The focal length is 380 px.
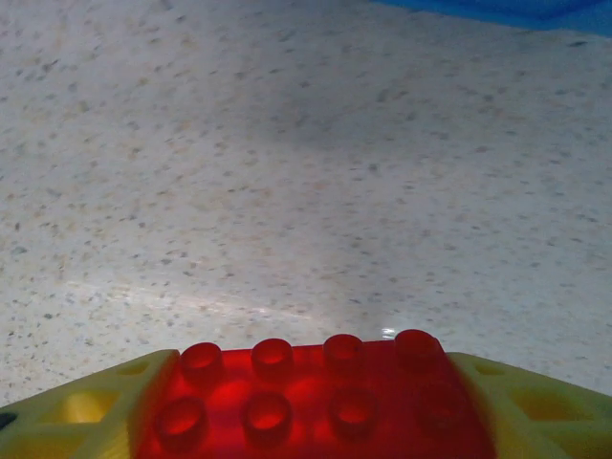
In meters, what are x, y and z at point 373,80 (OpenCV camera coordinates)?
(0.029, -0.067, 0.163)

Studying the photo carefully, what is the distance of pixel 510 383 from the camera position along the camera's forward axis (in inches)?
2.80

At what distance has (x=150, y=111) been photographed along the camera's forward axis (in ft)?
0.540

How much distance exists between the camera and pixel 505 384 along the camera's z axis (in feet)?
0.232

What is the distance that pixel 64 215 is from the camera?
0.177m

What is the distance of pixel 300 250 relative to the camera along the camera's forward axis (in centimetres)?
18.5

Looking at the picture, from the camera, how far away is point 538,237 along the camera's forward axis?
0.611 ft

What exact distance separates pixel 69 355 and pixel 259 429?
18.1cm

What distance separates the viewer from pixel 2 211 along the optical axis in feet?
0.577

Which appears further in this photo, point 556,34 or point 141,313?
point 141,313

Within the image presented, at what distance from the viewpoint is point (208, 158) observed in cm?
17.1

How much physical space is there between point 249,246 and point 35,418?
12.5 cm

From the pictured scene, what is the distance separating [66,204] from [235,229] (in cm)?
8.1

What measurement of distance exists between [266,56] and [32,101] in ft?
0.342

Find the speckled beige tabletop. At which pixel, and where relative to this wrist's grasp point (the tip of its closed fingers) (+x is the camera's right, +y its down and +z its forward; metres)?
(287, 172), offset (-0.011, -0.063, 0.081)

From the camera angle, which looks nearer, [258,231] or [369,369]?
[369,369]

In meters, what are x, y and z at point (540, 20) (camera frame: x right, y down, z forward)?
(0.083, -0.076, 0.133)

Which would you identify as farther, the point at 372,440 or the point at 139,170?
the point at 139,170
